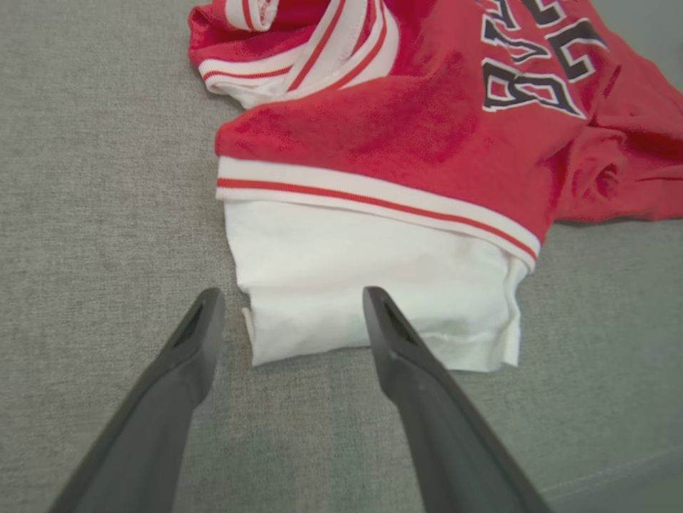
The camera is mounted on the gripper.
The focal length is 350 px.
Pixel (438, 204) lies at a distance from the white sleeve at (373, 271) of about 4cm.
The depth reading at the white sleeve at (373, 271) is 15cm.
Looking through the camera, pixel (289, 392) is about 13cm away.
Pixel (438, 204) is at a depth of 16cm.
